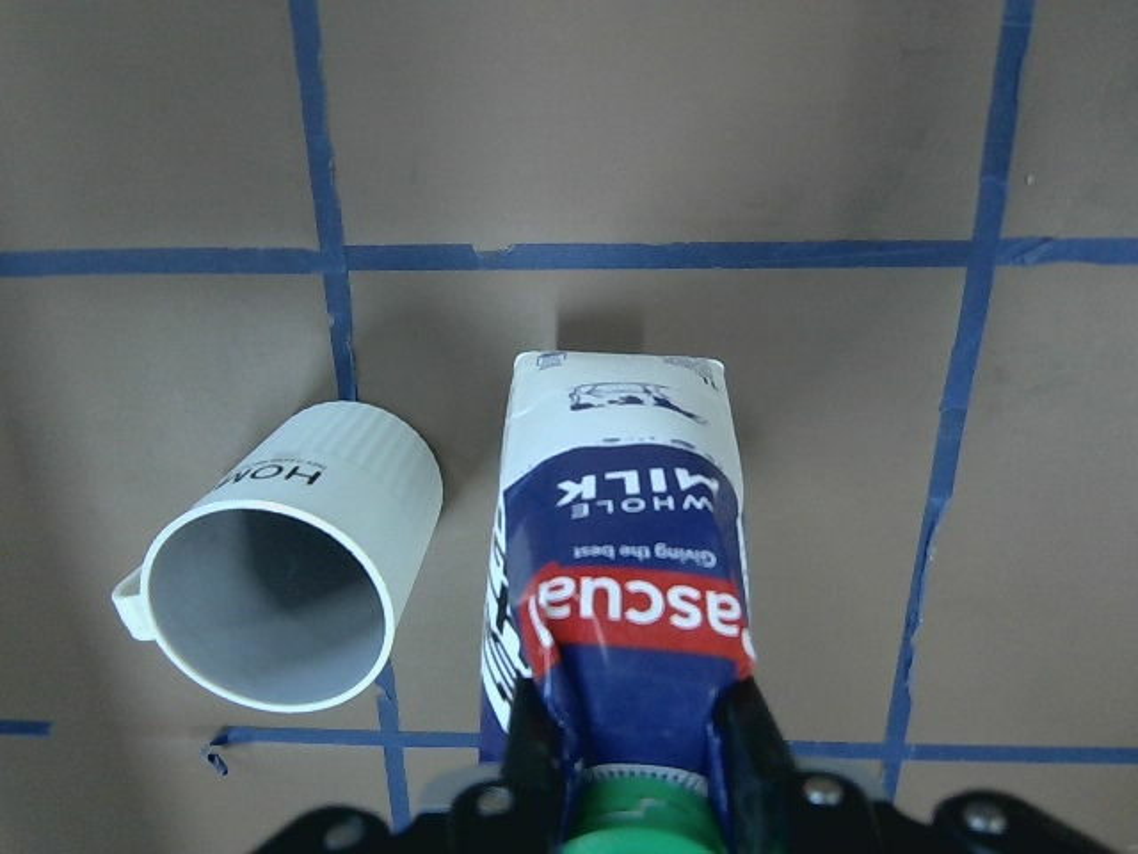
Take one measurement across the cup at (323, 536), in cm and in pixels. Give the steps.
True size ≈ 11.7 cm
Edges: (203, 683), (412, 429)
Apparent size = √((412 − 203)² + (683 − 429)²) = 329 px
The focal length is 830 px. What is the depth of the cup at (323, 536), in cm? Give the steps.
Distance from the camera = focal length × true size / apparent size = 830 × 11.7 / 329 = 29.5 cm
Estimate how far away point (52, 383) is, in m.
0.341
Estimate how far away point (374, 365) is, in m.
0.331
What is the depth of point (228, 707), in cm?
40.4
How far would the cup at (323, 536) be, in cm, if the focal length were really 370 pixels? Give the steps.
Distance from the camera = focal length × true size / apparent size = 370 × 11.7 / 329 = 13.2 cm
